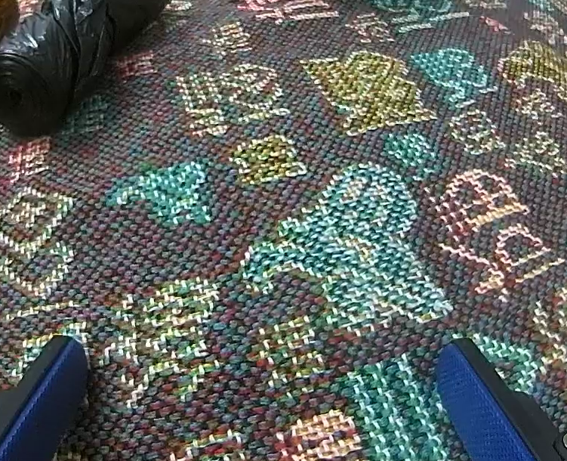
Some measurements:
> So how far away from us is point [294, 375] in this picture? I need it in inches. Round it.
4 inches
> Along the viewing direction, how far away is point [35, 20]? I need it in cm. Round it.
15 centimeters
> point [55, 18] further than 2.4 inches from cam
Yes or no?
yes
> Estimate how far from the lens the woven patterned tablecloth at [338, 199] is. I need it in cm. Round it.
15 centimeters
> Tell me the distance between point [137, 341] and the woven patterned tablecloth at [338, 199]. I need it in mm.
74 millimeters
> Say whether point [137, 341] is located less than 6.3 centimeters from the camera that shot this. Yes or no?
no
